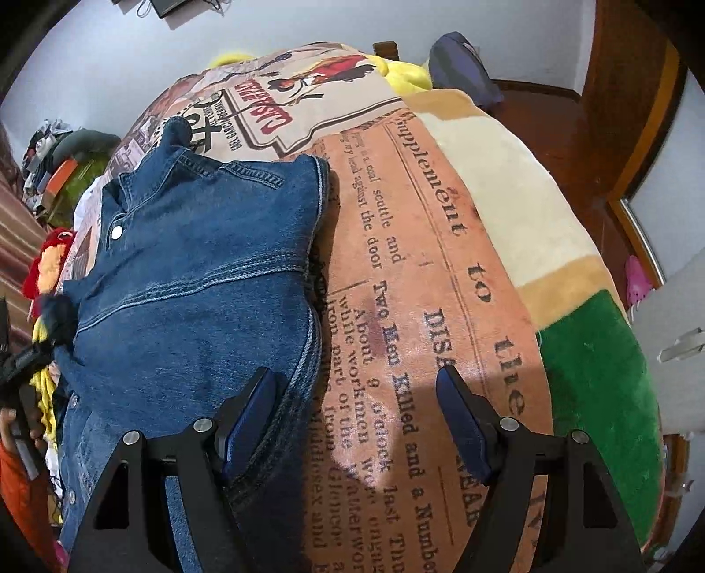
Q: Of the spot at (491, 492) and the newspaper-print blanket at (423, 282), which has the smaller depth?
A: the spot at (491, 492)
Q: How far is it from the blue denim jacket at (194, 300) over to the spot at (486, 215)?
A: 7.5 inches
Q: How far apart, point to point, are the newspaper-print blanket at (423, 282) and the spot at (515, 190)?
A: 4.3 inches
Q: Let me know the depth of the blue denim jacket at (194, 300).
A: 5.7 inches
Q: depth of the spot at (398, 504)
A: 3.9 inches
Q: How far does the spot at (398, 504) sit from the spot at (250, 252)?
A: 6.1 inches
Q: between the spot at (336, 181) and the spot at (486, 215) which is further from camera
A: the spot at (336, 181)
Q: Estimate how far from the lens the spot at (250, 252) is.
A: 5.9 inches
